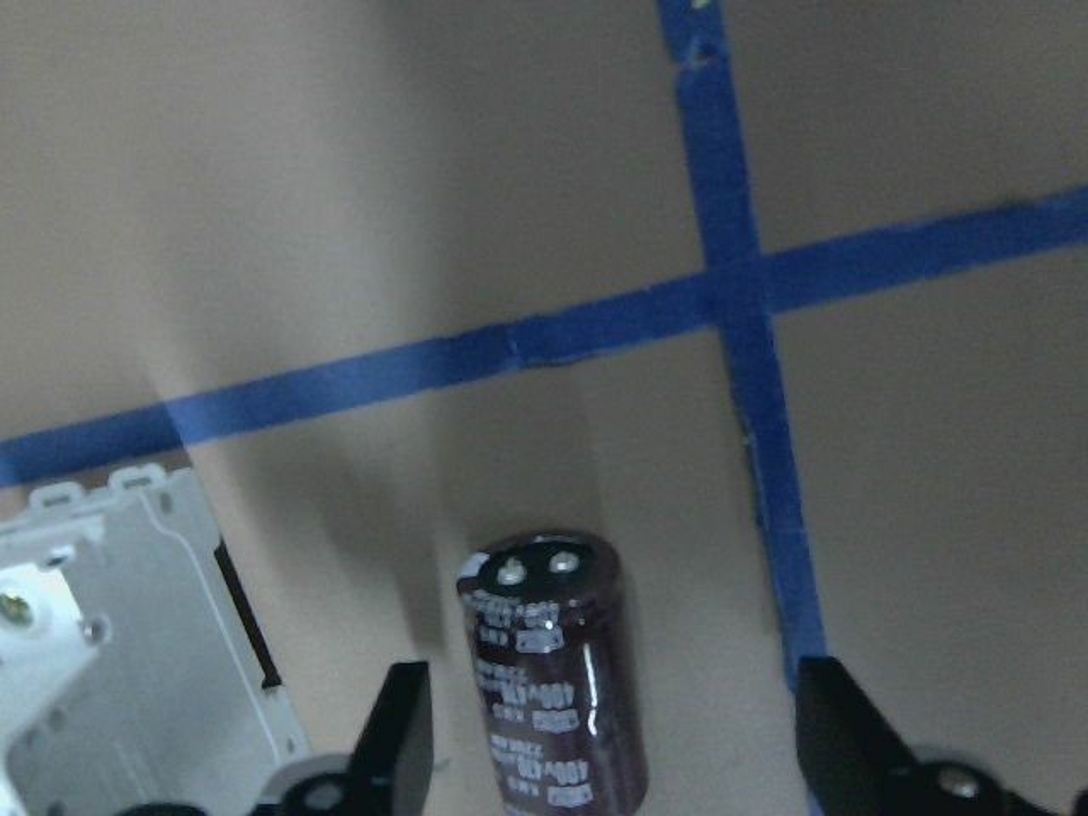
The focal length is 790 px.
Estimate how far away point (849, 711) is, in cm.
12.8
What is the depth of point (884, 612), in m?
0.162
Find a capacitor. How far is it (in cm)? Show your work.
Position in the image: (555, 672)
Edges: (478, 685), (633, 667)
Size in the image = √((633 − 478)² + (685 − 667)²) = 156 px
Actual size ≈ 2.9 cm
Distance from the camera = focal length × actual size / size in the image = 790 × 2.9 / 156 = 14.7 cm
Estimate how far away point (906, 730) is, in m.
0.170
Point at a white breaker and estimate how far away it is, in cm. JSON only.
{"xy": [101, 663], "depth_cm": 12.1}
